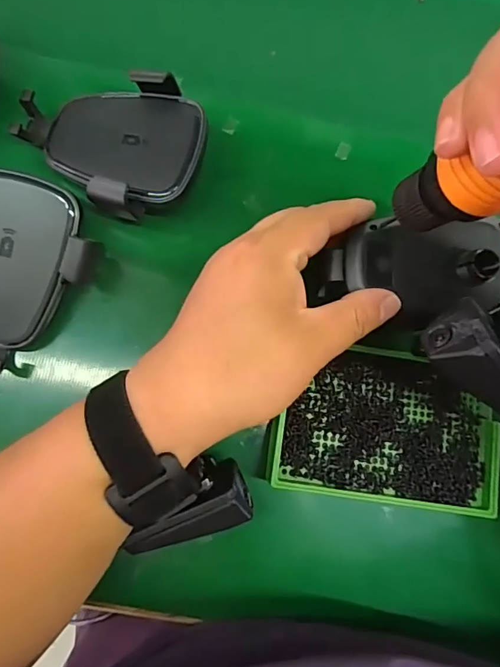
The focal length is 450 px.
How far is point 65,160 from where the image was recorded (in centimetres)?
28.2

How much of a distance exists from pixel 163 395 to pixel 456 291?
0.167 metres

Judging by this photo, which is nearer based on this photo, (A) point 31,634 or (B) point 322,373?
(A) point 31,634

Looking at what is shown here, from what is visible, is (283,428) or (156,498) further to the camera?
(283,428)

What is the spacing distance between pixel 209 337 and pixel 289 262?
0.167 feet

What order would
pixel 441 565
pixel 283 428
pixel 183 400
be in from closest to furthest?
pixel 183 400, pixel 283 428, pixel 441 565

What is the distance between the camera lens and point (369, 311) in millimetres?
228

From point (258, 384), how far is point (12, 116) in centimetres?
25.6

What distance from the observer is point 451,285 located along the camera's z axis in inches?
9.85

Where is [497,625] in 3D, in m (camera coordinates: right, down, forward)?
(0.153, 0.180, 0.289)

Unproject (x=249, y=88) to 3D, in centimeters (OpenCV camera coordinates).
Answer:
(0.0, -25.9, 46.7)

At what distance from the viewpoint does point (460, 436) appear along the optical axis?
289mm

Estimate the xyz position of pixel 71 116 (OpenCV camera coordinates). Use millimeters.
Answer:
(-114, -138, 283)

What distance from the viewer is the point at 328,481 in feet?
0.912

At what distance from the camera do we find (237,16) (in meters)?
0.435

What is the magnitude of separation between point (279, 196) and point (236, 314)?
0.487ft

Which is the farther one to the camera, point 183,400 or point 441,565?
point 441,565

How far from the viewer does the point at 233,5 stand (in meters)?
0.430

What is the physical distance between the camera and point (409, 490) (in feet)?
0.915

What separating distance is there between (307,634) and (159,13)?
0.512 meters

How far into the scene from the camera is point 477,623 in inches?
11.42

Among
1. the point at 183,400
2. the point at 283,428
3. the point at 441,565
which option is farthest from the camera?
the point at 441,565
